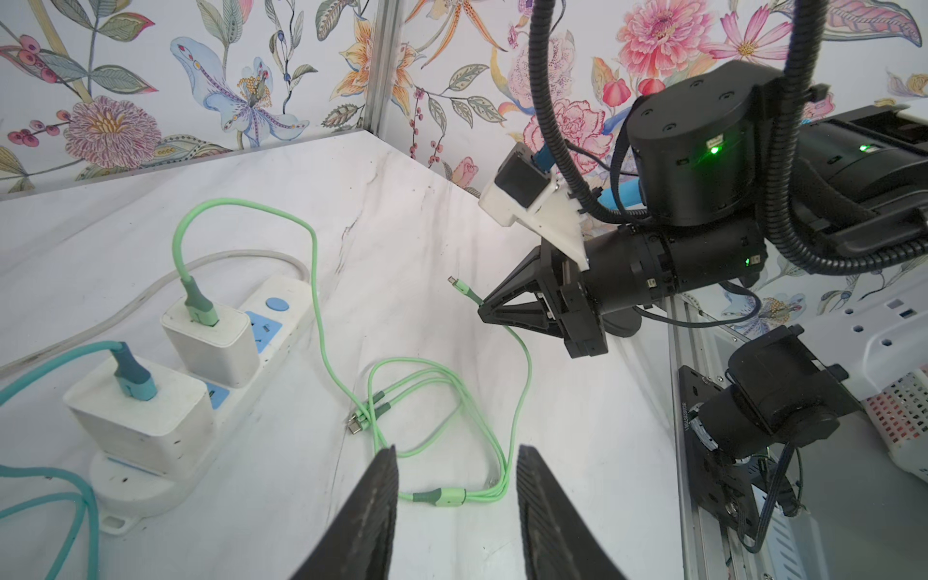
**Could you estimate how far the power strip at (137, 494) is from the fingertips of the gripper in meters?**
0.216

